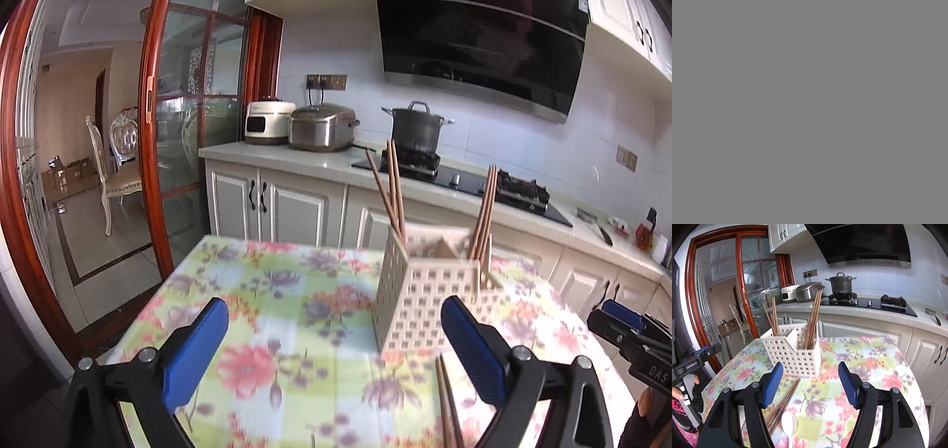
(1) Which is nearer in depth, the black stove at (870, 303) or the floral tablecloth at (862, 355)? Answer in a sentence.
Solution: From the camera's viewpoint, the closer of the black stove at (870, 303) and the floral tablecloth at (862, 355) is the floral tablecloth.
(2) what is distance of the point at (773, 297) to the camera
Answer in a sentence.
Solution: The point at (773, 297) appears at a camera distance of 330 millimetres.
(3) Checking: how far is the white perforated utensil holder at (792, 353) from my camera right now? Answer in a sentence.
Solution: The white perforated utensil holder at (792, 353) lies at roughly 270 millimetres from the camera.
